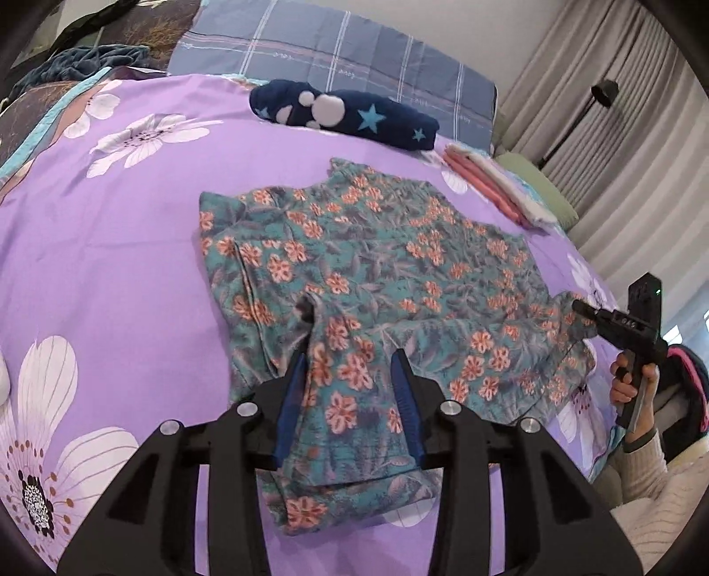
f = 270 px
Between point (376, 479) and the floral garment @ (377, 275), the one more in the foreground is point (376, 479).
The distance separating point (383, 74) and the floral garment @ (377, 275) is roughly 105.2 cm.
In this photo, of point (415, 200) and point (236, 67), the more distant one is point (236, 67).
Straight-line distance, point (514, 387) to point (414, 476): 13.4 cm.
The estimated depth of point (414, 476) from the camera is 12.6 cm.
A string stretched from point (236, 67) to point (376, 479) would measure 103.1 cm.
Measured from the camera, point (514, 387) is 20.1 cm away.
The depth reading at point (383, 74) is 84.5 cm.
